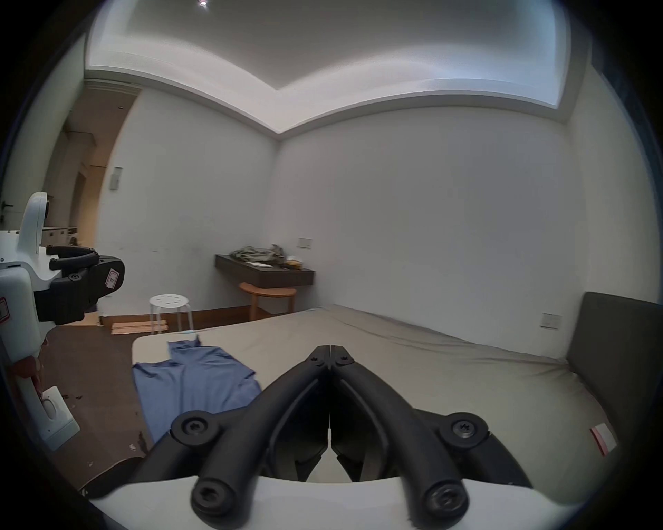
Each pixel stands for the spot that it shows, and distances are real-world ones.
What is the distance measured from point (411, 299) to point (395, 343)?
43.8 centimetres

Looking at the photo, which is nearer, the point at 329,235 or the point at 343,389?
the point at 343,389

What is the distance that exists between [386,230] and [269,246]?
1.423 meters

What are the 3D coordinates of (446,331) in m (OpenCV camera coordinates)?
(0.806, 0.464, 1.178)

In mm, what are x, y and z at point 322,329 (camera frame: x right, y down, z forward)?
(-53, 377, 1116)

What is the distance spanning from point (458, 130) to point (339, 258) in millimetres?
1510

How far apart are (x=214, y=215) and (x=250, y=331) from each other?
5.023 feet

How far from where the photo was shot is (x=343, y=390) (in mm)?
77

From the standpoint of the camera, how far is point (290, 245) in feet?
6.739

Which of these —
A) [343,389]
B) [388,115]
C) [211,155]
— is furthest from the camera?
[211,155]

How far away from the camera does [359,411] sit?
0.208 ft

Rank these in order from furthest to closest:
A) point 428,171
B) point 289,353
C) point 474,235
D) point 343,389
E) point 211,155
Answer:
point 211,155 → point 428,171 → point 474,235 → point 289,353 → point 343,389

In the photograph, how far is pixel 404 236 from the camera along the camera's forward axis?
1385 millimetres

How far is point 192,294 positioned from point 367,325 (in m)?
1.804

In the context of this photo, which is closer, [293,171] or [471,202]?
[471,202]

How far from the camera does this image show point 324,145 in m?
1.830

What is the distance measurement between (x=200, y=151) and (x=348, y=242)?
1.822 meters

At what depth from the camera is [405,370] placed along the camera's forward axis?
2.461 ft

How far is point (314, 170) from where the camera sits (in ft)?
6.212

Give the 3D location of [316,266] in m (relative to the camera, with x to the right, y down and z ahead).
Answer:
(-0.148, 0.010, 1.856)

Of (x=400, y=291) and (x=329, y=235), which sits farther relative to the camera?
(x=329, y=235)

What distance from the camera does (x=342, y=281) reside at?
5.528ft

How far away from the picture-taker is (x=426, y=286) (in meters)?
1.281
